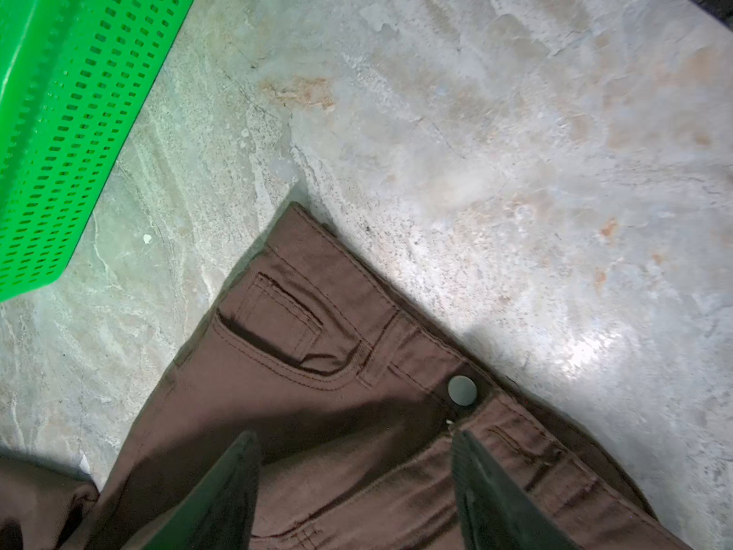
**Question:** What distance separates the metal button near (462, 391) from pixel (480, 41)? Reply in plain English.
**Answer:** The Euclidean distance from the metal button near (462, 391) to pixel (480, 41) measures 7.5 inches.

**Question:** What's the range from the camera to the waistband near (345, 266)? Reply in plain English.
**Answer:** The waistband near (345, 266) sits 8.1 inches from the camera.

**Question:** Guess how far the metal button near (462, 391) is from the lens. Reply in plain English.
**Answer:** The metal button near (462, 391) appears at a camera distance of 7.6 inches.

